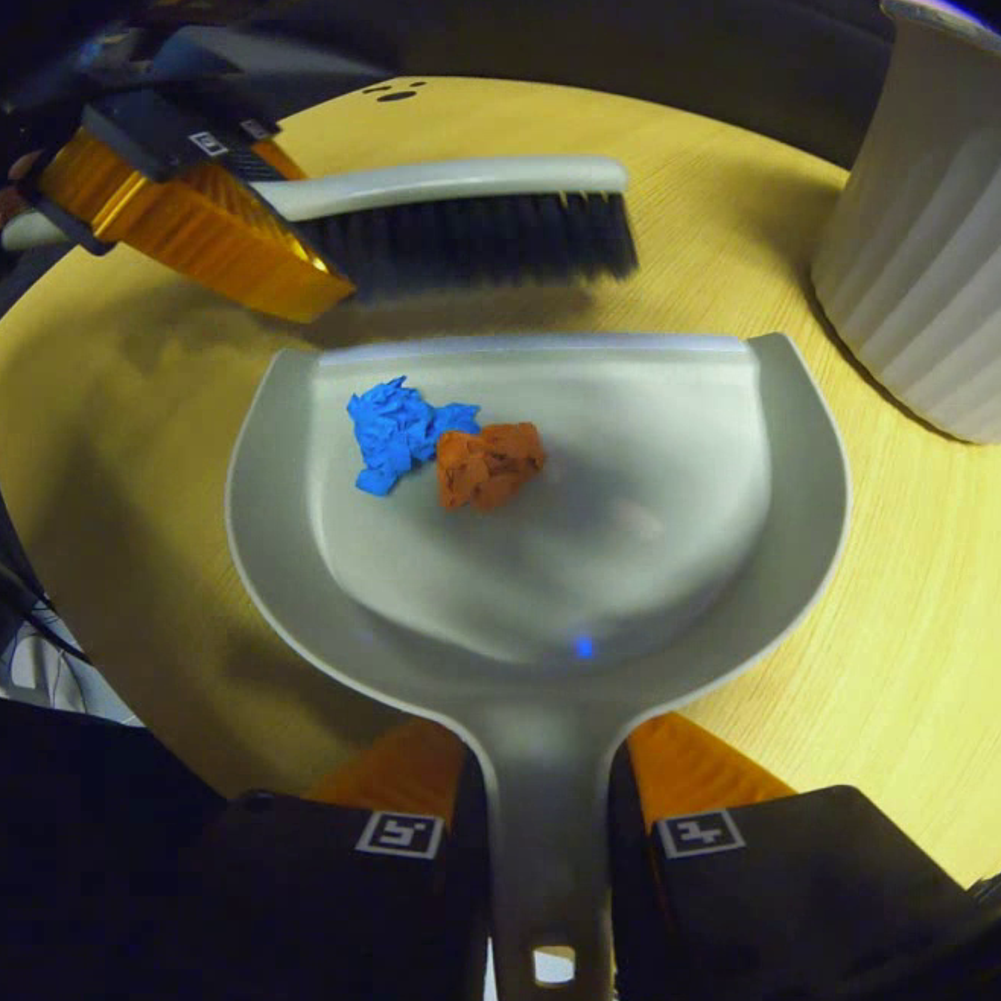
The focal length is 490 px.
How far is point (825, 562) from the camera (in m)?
0.119
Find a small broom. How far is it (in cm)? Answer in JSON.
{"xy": [467, 219], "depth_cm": 14.0}
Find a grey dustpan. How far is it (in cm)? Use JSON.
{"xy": [545, 592], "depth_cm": 15.7}
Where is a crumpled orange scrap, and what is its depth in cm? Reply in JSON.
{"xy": [487, 464], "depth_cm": 17.0}
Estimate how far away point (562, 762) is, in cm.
9.6
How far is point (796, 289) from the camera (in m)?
0.256
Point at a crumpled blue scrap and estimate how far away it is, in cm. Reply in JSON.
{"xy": [393, 431], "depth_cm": 17.5}
